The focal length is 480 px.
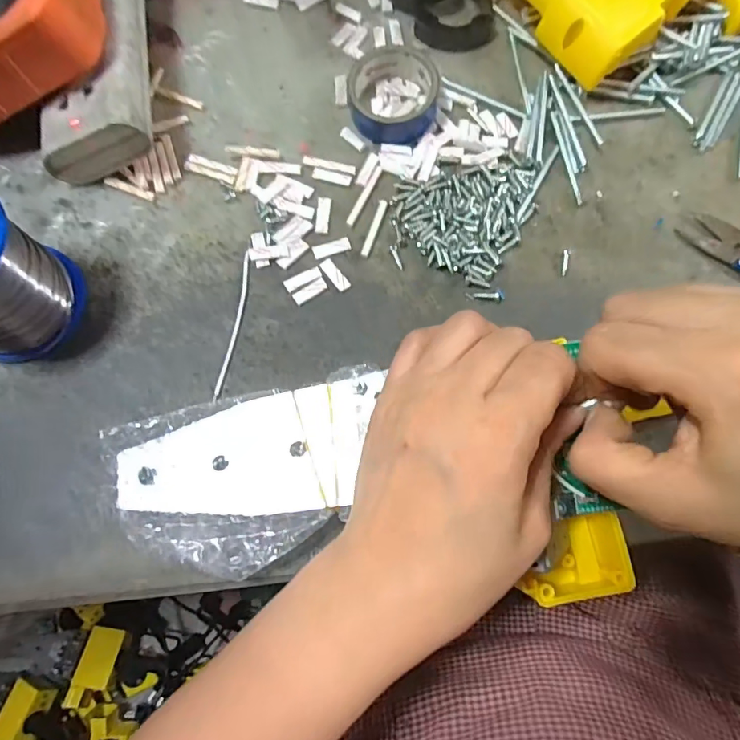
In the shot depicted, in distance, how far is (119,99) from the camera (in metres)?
0.254

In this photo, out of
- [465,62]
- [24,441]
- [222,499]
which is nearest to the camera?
[222,499]

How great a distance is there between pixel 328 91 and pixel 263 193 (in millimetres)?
84

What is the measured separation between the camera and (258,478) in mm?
218

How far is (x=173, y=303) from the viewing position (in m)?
0.267

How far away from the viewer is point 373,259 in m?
0.275

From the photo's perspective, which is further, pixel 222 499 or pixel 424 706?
pixel 424 706

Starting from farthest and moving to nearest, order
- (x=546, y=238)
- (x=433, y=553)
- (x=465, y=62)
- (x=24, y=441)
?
(x=465, y=62) > (x=546, y=238) > (x=24, y=441) > (x=433, y=553)

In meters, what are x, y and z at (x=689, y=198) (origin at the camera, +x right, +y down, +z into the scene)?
(0.190, -0.100, 0.288)

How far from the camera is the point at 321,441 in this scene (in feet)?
0.719

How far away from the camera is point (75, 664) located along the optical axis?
0.849 metres

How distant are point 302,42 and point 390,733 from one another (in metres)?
0.448

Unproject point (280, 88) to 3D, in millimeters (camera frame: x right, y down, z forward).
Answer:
(-55, -173, 311)

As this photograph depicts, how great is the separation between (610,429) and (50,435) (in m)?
0.259

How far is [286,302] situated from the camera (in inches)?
10.51

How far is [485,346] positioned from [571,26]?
0.229 m

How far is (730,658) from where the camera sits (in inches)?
13.39

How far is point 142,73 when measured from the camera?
0.903 feet

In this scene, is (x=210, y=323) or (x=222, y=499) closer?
(x=222, y=499)

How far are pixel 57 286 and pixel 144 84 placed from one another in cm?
11.8

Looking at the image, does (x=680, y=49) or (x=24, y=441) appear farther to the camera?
(x=680, y=49)

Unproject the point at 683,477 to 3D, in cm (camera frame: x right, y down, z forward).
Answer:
(10.2, 3.6, 15.2)

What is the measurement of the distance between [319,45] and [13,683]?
43.23 inches
